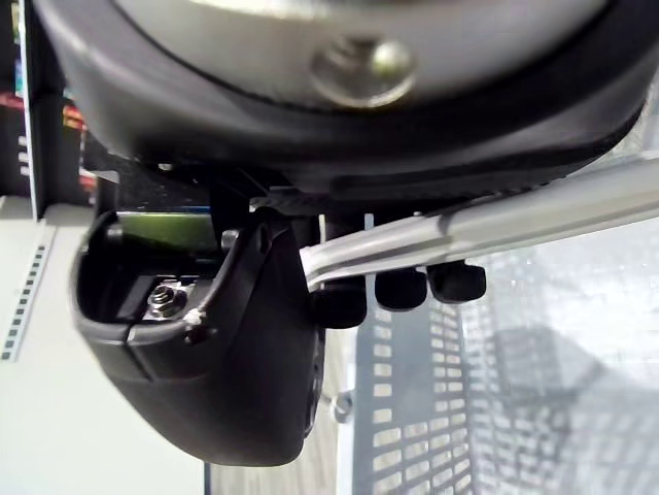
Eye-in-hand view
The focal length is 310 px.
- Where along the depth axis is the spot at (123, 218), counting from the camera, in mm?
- Depth: 60mm.
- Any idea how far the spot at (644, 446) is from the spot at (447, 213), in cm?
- Looks like 28.3cm.
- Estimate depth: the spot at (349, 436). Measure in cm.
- It's about 20.8cm away.
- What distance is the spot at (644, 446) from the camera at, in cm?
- About 21.8cm from the camera.
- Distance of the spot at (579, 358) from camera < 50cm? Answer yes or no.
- Yes.
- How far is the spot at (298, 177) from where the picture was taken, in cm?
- 6.0cm or so.
